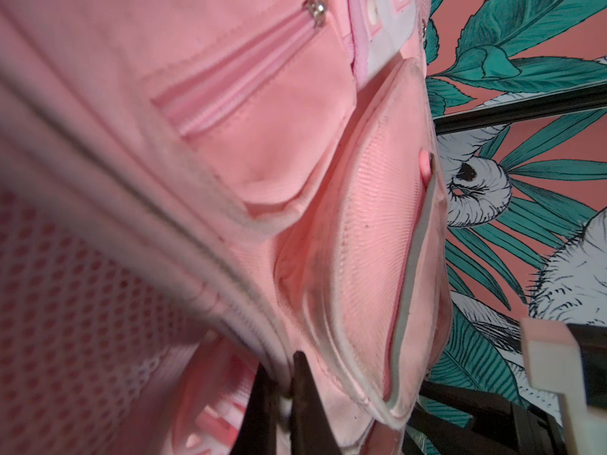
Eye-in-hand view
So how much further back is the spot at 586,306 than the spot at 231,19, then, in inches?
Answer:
It's 17.6 inches deeper.
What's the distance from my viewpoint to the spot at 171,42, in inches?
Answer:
Close to 1.9 inches.
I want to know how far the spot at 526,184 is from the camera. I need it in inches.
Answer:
Looks like 22.3 inches.
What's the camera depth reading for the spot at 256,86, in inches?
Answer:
The camera is 2.7 inches from the spot at 256,86.
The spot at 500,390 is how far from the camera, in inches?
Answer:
Its depth is about 22.0 inches.
